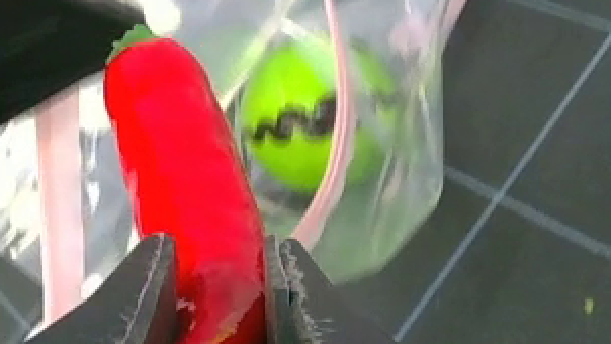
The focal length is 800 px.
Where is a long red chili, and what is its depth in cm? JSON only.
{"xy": [181, 160], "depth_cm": 17.0}
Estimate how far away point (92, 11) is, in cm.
25.8
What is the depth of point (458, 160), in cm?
41.1
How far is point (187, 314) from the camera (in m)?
0.124
